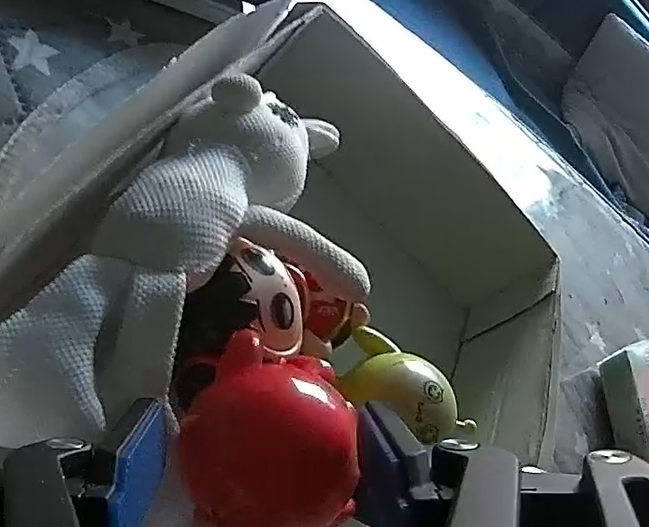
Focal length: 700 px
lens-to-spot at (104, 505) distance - 9 centimetres
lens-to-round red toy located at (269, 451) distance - 14 centimetres
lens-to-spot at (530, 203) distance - 54 centimetres
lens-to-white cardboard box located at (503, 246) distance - 36 centimetres
